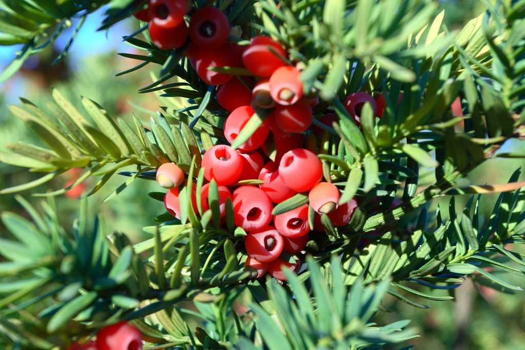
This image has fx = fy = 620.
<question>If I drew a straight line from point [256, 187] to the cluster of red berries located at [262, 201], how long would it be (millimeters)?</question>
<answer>6 mm</answer>
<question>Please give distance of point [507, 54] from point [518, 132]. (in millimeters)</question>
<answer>18 mm</answer>
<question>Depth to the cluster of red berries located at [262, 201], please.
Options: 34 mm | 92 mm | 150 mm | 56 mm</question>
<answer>150 mm</answer>
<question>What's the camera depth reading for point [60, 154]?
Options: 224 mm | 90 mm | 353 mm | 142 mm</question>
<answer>142 mm</answer>
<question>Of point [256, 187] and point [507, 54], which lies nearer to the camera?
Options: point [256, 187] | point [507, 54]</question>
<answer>point [507, 54]</answer>
